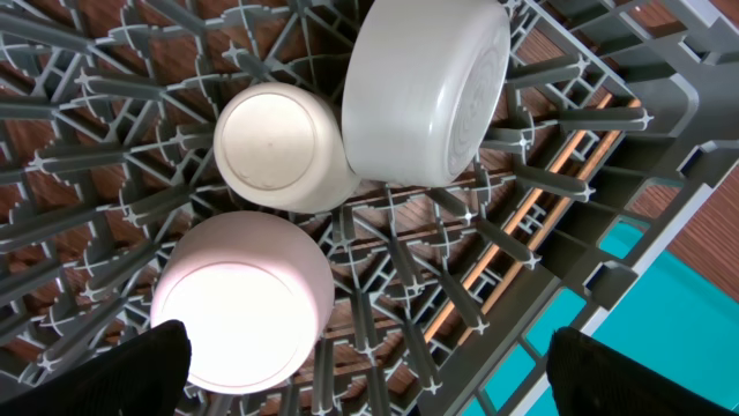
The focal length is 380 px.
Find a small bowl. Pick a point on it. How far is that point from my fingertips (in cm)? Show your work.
Where the fingertips would meet: pixel (367, 341), depth ≈ 9.5 cm
Small bowl: pixel (278, 146), depth ≈ 17.3 cm
Forward = object depth − fingertip depth = 17.3 − 9.5 = 7.8 cm
Right of the fingertips ≈ -4.1 cm
Down from the fingertips ≈ -6.2 cm
Total distance = √(forward² + right² + down²) = √(7.8² + (-4.1)² + (-6.2)²) = 10.8 cm
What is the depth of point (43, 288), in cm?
29.0
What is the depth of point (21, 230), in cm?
24.2
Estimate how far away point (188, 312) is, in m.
0.214
